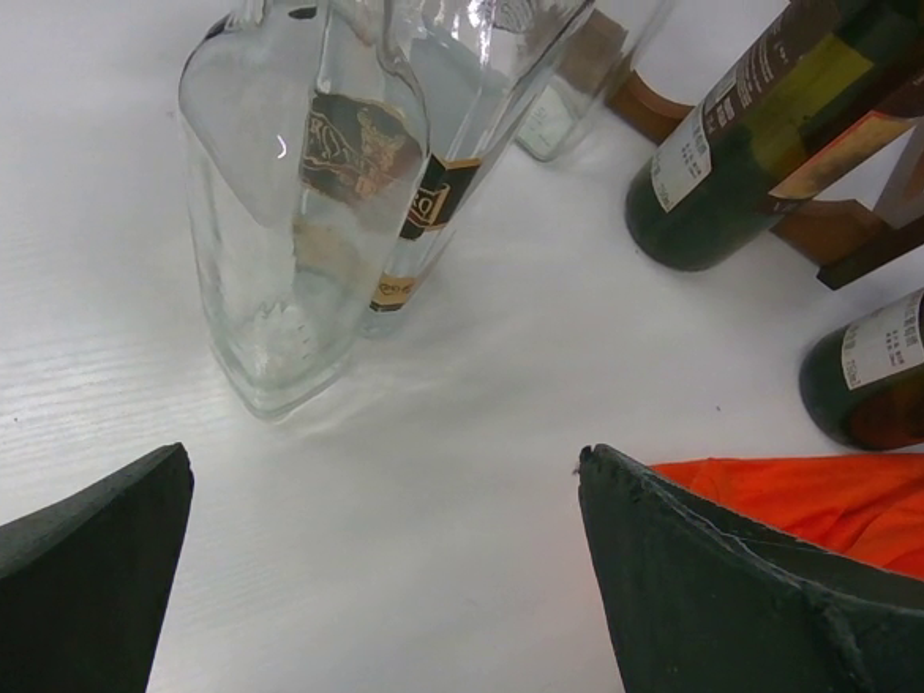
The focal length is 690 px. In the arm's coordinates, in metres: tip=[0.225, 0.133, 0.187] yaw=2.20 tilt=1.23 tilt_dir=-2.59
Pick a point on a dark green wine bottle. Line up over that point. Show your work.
Dark green wine bottle: pixel (855, 63)
Spot straight below the gripper: (302, 542)
Gap right in the image ≈ 0.192 m
Gap up in the image ≈ 0.170 m
Image right, in the arm's axes = (cos(yaw), sin(yaw)) = (cos(2.20), sin(2.20)) = (-0.589, 0.808)
Image up, in the arm's axes = (-sin(yaw), cos(yaw)) = (-0.808, -0.589)
Move = gap right · image right + gap up · image up = 0.192 · (-0.589, 0.808) + 0.170 · (-0.808, -0.589) = (-0.250, 0.055) m
Target = tip + move = (0.225, 0.133) + (-0.250, 0.055) = (-0.025, 0.188) m
Distance to move = √((-0.250)² + 0.055²) = 0.256 m
Lined up before the move (within 0.02 m)? 0.256 ≥ 0.02, so no
